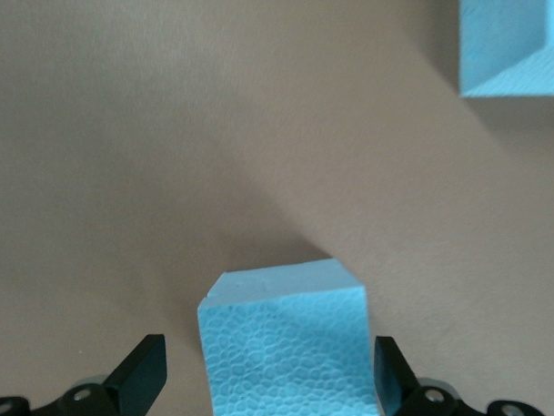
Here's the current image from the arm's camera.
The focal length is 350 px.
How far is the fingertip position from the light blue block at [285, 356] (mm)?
43 mm
